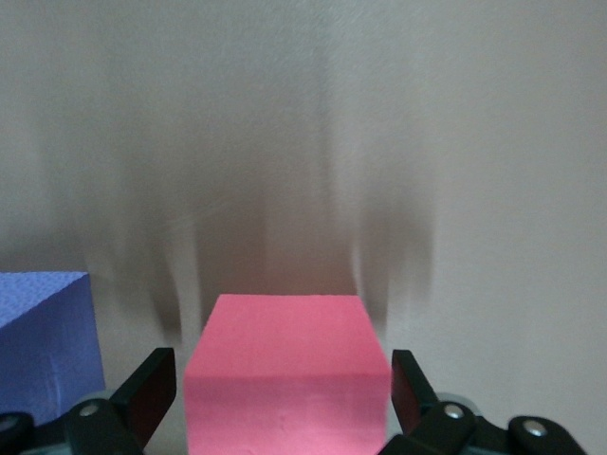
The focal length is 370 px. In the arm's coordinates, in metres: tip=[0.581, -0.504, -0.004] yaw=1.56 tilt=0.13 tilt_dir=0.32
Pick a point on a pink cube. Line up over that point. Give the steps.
Pink cube: at (287, 372)
Going straight down, the gripper lands at: (283, 365)
Gap right in the picture ≈ 0.003 m
Gap up in the picture ≈ 0.032 m
Picture right, in the arm's axes = (cos(yaw), sin(yaw)) = (cos(1.56), sin(1.56)) = (0.011, 1.000)
Picture up, in the arm's axes = (-sin(yaw), cos(yaw)) = (-1.000, 0.011)
Move = gap right × picture right + gap up × picture up = 0.003 × (0.011, 1.000) + 0.032 × (-1.000, 0.011) = (-0.032, 0.003) m
New position = tip + move = (0.581, -0.504) + (-0.032, 0.003) = (0.549, -0.501) m
Length of the move = √((-0.032)² + 0.003²) = 0.032 m
Lined up to begin with (within 0.02 m)? 0.032 ≥ 0.02, so no
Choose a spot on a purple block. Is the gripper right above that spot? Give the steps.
Purple block: at (49, 345)
Going straight down, the gripper lands at: (283, 365)
Gap right in the picture ≈ -0.080 m
Gap up in the picture ≈ 0.032 m
Picture right, in the arm's axes = (cos(yaw), sin(yaw)) = (cos(1.56), sin(1.56)) = (0.011, 1.000)
Picture up, in the arm's axes = (-sin(yaw), cos(yaw)) = (-1.000, 0.011)
Move = gap right × picture right + gap up × picture up = -0.080 × (0.011, 1.000) + 0.032 × (-1.000, 0.011) = (-0.033, -0.080) m
New position = tip + move = (0.581, -0.504) + (-0.033, -0.080) = (0.548, -0.584) m
Length of the move = √((-0.033)² + (-0.080)²) = 0.087 m
Lined up (within 0.02 m)? 0.087 ≥ 0.02, so no
